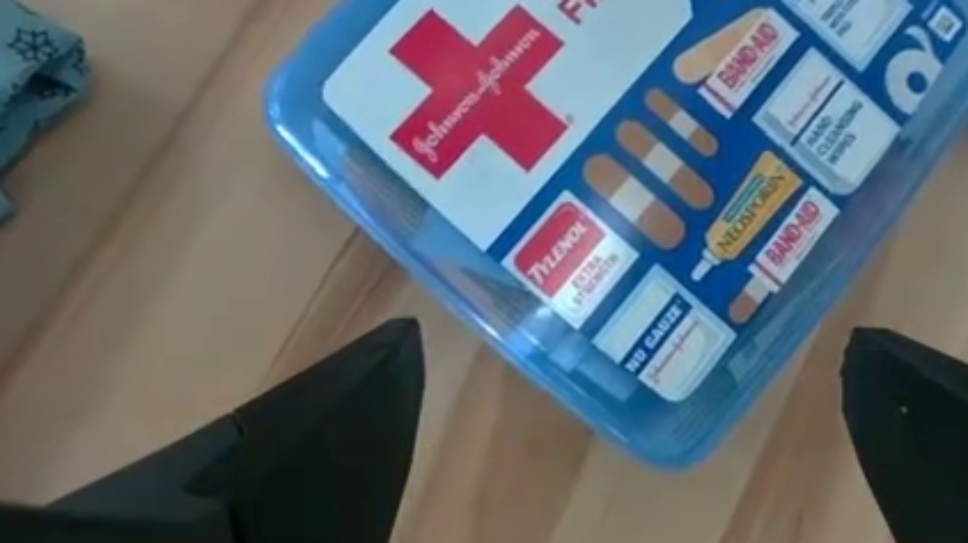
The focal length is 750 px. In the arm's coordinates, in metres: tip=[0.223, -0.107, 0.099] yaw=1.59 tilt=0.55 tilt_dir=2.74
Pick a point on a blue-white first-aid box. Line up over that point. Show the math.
Blue-white first-aid box: pixel (664, 147)
Spot straight below the gripper: (540, 350)
Gap right in the image ≈ 0.029 m
Gap up in the image ≈ 0.049 m
Image right, in the arm's axes = (cos(yaw), sin(yaw)) = (cos(1.59), sin(1.59)) = (-0.019, 1.000)
Image up, in the arm's axes = (-sin(yaw), cos(yaw)) = (-1.000, -0.019)
Move = gap right * image right + gap up * image up = 0.029 * (-0.019, 1.000) + 0.049 * (-1.000, -0.019) = (-0.050, 0.028) m
New position = tip + move = (0.223, -0.107) + (-0.050, 0.028) = (0.173, -0.079) m
Distance to move = sqrt((-0.050)^2 + 0.028^2) = 0.057 m
Lined up to begin with (within 0.02 m)? 0.057 >= 0.02, so no
